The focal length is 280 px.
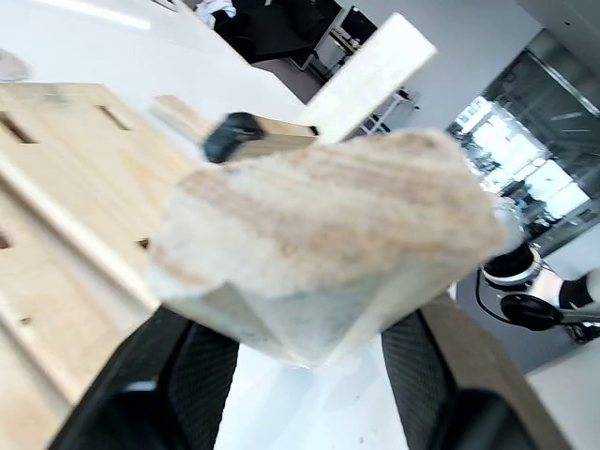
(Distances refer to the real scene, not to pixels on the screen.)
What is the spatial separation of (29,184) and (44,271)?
63 mm

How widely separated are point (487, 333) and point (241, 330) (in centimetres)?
5.3

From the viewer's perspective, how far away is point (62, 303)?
0.17 meters

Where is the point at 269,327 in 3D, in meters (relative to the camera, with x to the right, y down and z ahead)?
(-0.008, 0.019, 0.064)

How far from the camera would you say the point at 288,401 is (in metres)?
0.22

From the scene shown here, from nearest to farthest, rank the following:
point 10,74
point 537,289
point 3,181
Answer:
point 3,181 < point 10,74 < point 537,289

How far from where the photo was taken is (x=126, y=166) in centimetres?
24.2

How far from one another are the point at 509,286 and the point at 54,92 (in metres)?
0.57

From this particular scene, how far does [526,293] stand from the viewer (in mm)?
374

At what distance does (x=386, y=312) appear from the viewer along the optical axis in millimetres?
62

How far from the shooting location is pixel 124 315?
0.19 m

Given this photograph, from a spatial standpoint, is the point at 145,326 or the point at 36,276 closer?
the point at 145,326

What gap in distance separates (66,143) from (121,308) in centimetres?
14.3

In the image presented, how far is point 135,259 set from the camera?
19.9 cm

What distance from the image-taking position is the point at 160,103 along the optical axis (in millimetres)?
373

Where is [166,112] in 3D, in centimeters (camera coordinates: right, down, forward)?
(-18.0, -17.2, 36.9)

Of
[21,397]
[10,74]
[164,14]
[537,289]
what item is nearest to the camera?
[21,397]

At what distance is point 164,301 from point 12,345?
6.18 inches

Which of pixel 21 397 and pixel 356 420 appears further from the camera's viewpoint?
pixel 356 420

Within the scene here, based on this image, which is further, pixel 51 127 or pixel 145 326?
pixel 51 127

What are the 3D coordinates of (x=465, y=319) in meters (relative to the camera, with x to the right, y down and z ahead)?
(0.035, 0.016, 0.062)

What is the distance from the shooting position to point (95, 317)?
17.3 centimetres

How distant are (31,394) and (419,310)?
0.19 metres
